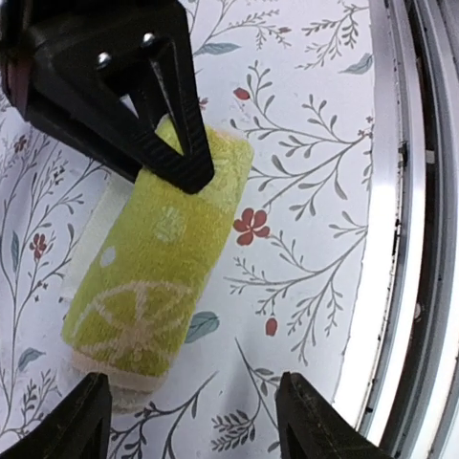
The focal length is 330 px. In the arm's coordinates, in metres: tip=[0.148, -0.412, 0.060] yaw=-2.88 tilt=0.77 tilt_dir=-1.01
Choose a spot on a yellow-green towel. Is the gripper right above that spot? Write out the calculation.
Yellow-green towel: pixel (126, 322)
Going straight down, the gripper lands at: (225, 366)
Offset right in the image: about -0.024 m
Offset up in the image: about 0.021 m
Image right, in the arm's axes = (cos(yaw), sin(yaw)) = (cos(-2.88), sin(-2.88)) = (-0.966, -0.259)
Image up, in the arm's axes = (-sin(yaw), cos(yaw)) = (0.259, -0.966)
Move = offset right * image right + offset up * image up = -0.024 * (-0.966, -0.259) + 0.021 * (0.259, -0.966) = (0.029, -0.014) m
New position = tip + move = (0.148, -0.412) + (0.029, -0.014) = (0.177, -0.426) m
Length of the move = sqrt(0.029^2 + (-0.014)^2) = 0.032 m
Lined up (within 0.02 m)? 0.032 >= 0.02, so no
